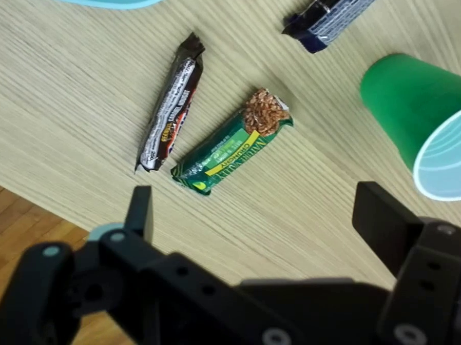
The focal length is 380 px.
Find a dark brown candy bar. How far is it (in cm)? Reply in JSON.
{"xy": [171, 112], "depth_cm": 32.4}
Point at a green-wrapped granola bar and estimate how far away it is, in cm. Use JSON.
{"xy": [228, 152], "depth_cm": 35.7}
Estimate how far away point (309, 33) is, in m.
0.309
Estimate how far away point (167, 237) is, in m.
0.455
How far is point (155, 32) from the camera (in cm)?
31.1
